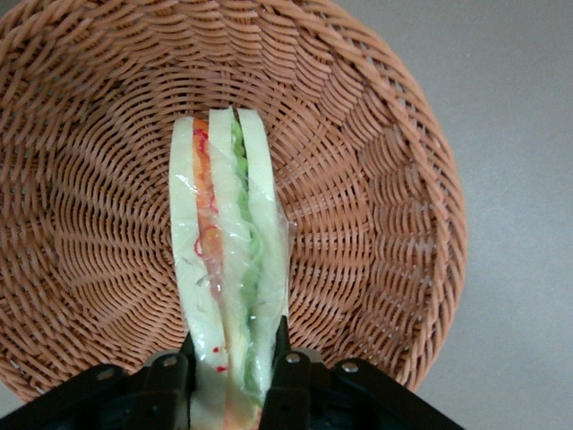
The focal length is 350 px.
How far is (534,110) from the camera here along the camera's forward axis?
0.209 meters

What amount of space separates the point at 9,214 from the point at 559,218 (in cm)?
34.7

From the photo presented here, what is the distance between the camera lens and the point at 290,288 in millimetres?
229

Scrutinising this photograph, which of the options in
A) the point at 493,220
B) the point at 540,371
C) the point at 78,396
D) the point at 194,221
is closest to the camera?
the point at 78,396

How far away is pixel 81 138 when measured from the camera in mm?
216

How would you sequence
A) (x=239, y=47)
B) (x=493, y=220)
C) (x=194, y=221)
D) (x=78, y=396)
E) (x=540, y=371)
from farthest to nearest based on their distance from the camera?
(x=540, y=371)
(x=493, y=220)
(x=239, y=47)
(x=194, y=221)
(x=78, y=396)

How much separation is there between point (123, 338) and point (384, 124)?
0.748ft

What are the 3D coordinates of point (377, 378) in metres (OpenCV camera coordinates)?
(0.027, 0.049, 0.106)

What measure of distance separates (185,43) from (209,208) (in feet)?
0.337

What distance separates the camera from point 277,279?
149mm

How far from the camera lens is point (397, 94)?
160 mm

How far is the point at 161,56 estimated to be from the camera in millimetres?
198

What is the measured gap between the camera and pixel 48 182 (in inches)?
8.81

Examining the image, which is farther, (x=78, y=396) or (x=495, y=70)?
(x=495, y=70)

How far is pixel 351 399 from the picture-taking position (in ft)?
0.343

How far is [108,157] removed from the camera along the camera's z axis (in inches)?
8.59

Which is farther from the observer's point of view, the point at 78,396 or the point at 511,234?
the point at 511,234

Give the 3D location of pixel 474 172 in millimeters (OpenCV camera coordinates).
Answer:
(117, -30, 218)

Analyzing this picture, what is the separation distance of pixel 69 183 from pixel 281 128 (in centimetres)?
14.2

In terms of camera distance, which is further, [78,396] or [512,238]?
[512,238]

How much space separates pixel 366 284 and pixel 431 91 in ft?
0.416

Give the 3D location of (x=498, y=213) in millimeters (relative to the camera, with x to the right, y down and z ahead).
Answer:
(135, -4, 223)

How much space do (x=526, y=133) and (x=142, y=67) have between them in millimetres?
235
